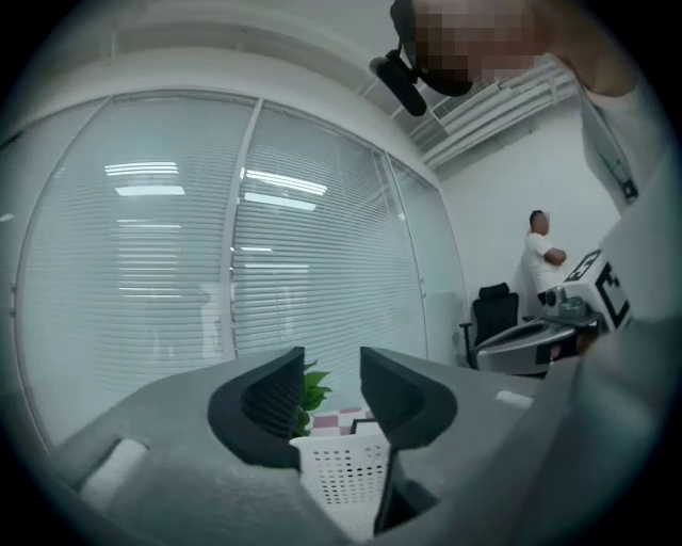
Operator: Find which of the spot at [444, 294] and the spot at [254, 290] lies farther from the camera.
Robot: the spot at [444, 294]
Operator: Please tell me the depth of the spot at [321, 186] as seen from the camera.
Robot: around 777 millimetres
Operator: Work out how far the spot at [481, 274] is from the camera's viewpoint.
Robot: around 1585 millimetres
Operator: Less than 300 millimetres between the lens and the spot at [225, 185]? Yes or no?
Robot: no
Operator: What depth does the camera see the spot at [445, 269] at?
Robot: around 1399 millimetres
